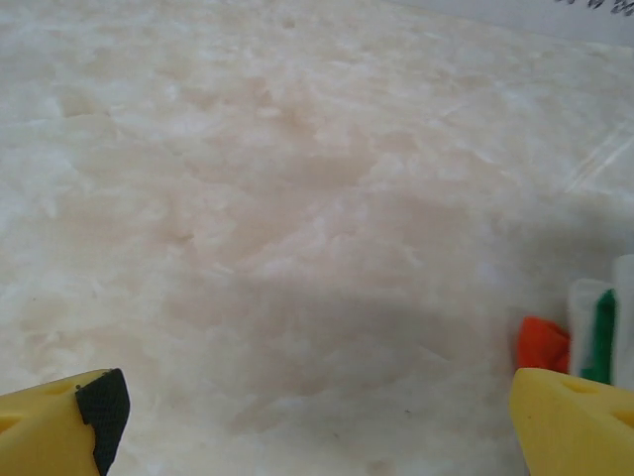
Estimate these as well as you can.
Can you tell if the surface at x=483, y=255 is closer to the camera than the surface at x=54, y=303? True or false?
false
What's the depth to the surface at x=62, y=138? Roughly is fine. Answer in a sentence.
In this image, the depth of the surface at x=62, y=138 is roughly 0.27 m.
Work out whether the surface at x=210, y=432 or the surface at x=488, y=141 is the more distant one. Answer in a sentence.
Ranking the surface at x=210, y=432 and the surface at x=488, y=141 by depth, the farther comes out as the surface at x=488, y=141.
How far are the surface at x=62, y=138 and the surface at x=54, y=303 from each other? Roughly is fine. Answer in a sentence.
The vector from the surface at x=62, y=138 to the surface at x=54, y=303 has a length of 0.13 m.
From this vantage point, how far off is the surface at x=378, y=42? Roughly is fine. Answer in a sentence.
From the lens, the surface at x=378, y=42 is about 0.38 m away.
Let me know the depth of the surface at x=443, y=220. Roughly is fine. Answer in a sentence.
The distance between the camera and the surface at x=443, y=220 comes out to 0.27 m.
